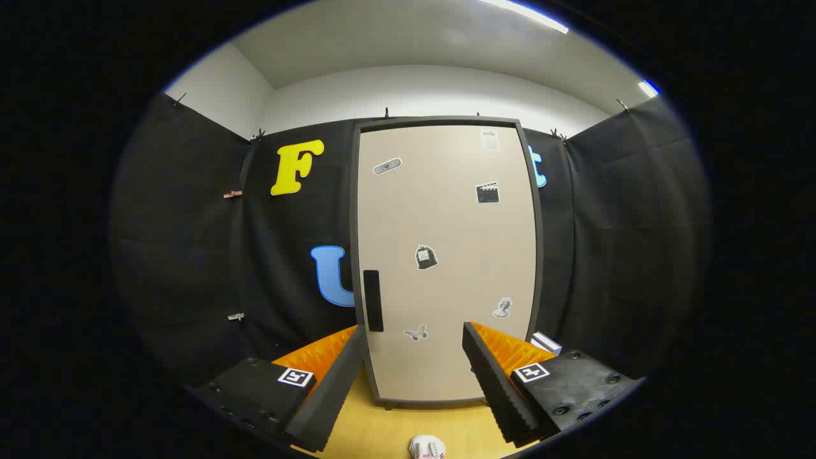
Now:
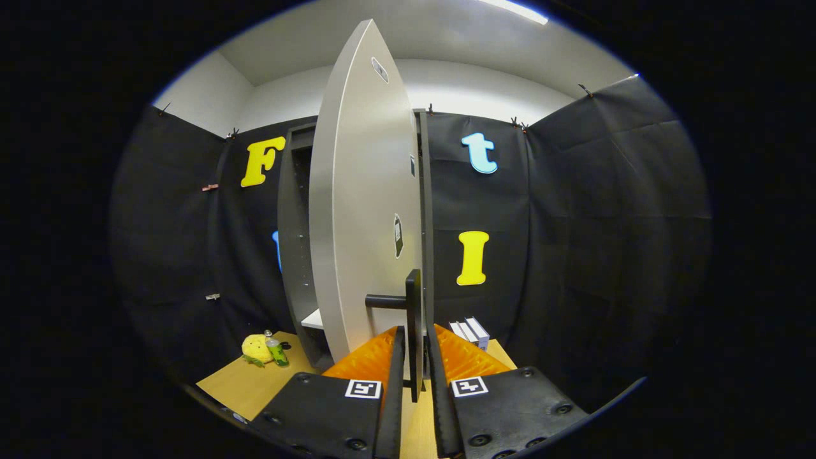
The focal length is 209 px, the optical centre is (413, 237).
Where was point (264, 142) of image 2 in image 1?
[298, 145]
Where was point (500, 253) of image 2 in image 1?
[547, 265]
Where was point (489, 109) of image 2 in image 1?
[528, 120]
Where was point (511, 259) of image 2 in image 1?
[559, 271]
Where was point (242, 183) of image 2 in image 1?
[272, 191]
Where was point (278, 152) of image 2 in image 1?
[315, 156]
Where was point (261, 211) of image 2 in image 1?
[295, 223]
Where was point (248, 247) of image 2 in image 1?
[285, 262]
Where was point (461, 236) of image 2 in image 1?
hidden
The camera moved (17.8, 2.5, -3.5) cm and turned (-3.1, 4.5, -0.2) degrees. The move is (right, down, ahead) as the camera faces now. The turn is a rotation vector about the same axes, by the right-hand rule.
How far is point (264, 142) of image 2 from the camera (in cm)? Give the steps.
Same point in image 1: (298, 145)
Lens distortion: too large to triangulate
Depth ≈ 79.0 cm
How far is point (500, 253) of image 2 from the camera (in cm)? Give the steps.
Same point in image 1: (547, 265)
Lens distortion: too large to triangulate
Depth ≈ 97.2 cm
